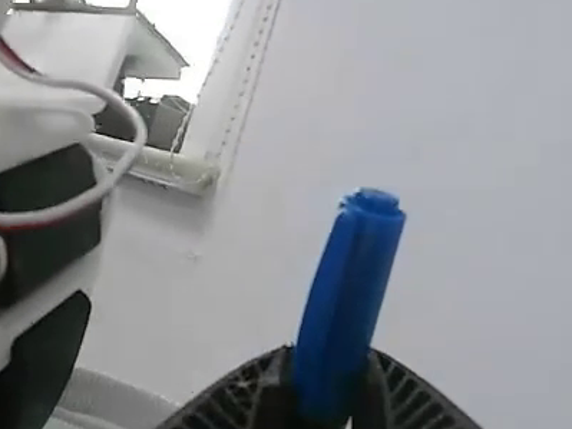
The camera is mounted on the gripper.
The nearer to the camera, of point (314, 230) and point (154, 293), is point (314, 230).
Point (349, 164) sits 20 inches from the camera.
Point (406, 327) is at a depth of 17 inches.
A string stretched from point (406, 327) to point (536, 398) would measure 4 inches.
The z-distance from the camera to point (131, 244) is 24 inches.
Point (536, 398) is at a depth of 14 inches.
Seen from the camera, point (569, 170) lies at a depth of 16 inches.
